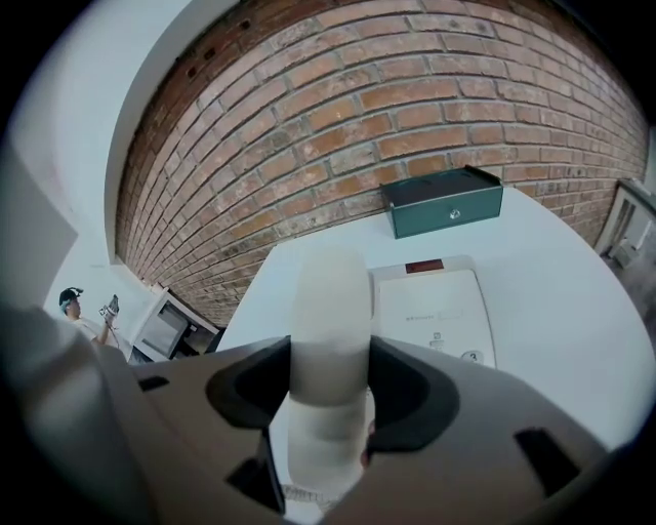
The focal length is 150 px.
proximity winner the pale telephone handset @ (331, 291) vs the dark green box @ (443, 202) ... the pale telephone handset
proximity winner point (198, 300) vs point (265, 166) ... point (265, 166)
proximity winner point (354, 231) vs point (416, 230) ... point (416, 230)
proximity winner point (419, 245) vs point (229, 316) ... point (419, 245)
